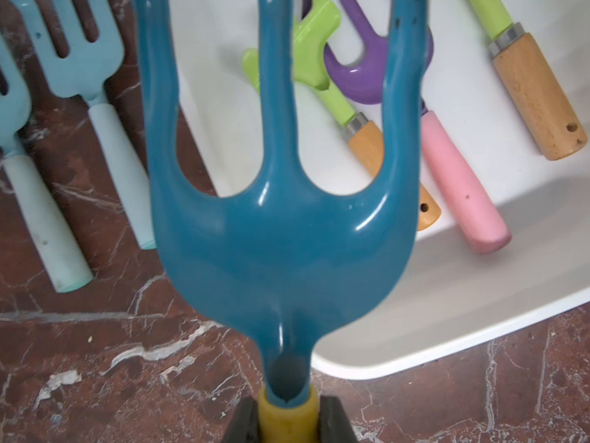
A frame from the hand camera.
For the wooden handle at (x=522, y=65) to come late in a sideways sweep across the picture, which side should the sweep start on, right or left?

left

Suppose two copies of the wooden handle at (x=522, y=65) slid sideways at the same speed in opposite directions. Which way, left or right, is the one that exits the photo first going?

right

